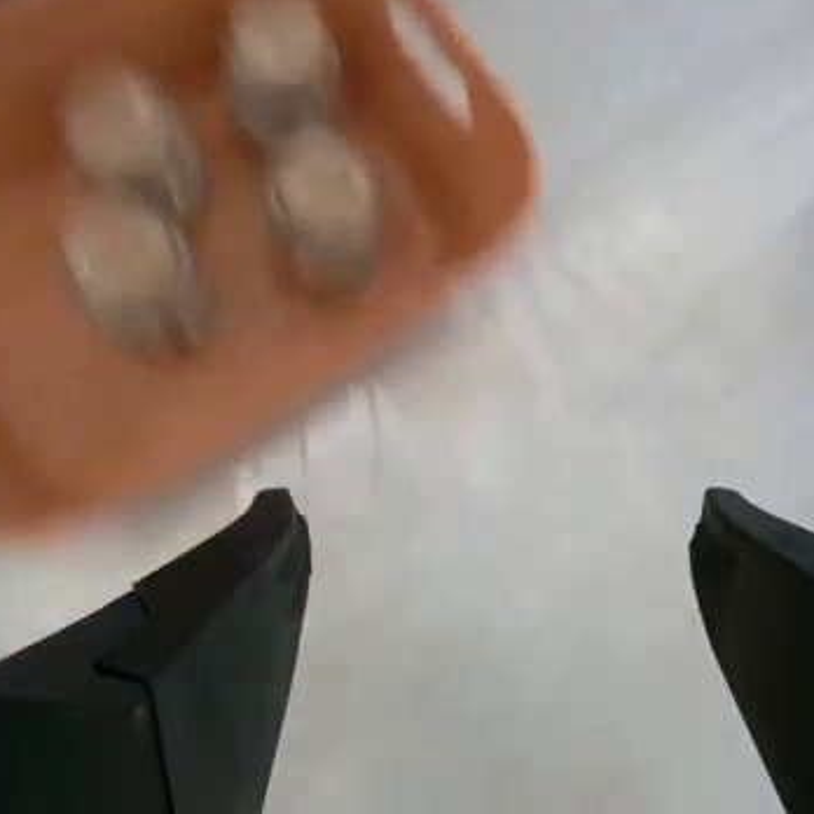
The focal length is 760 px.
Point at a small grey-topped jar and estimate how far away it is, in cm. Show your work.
Location: (277, 45)
Endpoints: (228, 71), (337, 53)
Span in the image = √((337 - 228)² + (71 - 53)²) = 110 px
Physical span ≈ 3.7 cm
Depth = focal length × physical span / span in the image = 760 × 3.7 / 110 = 25.6 cm
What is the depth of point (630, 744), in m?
0.285
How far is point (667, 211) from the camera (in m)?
0.331
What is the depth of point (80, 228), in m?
0.230
